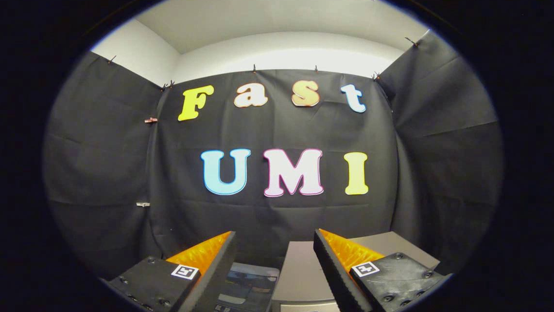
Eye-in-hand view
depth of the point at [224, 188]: 92.6cm
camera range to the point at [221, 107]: 106.8cm
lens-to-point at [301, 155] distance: 97.2cm
